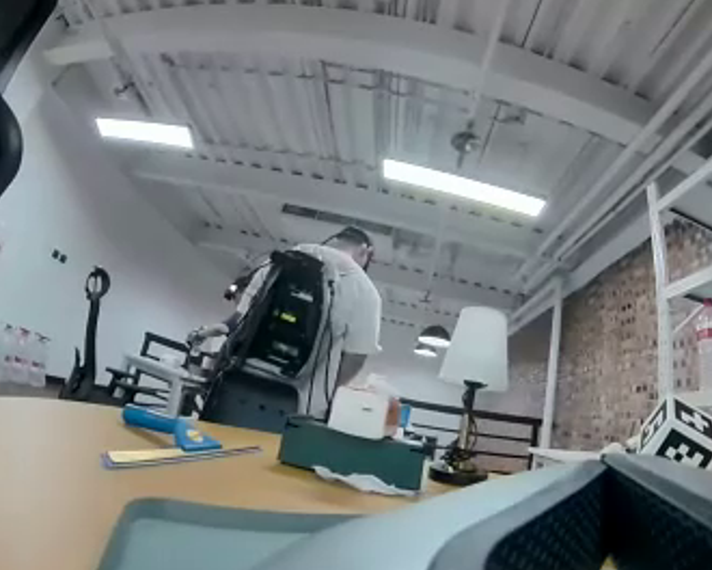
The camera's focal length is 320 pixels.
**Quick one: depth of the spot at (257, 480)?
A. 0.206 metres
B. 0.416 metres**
B. 0.416 metres

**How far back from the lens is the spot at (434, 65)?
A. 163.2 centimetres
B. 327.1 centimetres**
A. 163.2 centimetres

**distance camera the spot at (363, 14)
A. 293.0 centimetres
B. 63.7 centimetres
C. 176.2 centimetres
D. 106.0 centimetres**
C. 176.2 centimetres

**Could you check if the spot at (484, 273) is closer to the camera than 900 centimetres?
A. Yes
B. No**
A. Yes

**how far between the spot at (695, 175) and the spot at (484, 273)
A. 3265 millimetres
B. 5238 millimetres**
A. 3265 millimetres

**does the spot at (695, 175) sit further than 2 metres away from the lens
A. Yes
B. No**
B. No

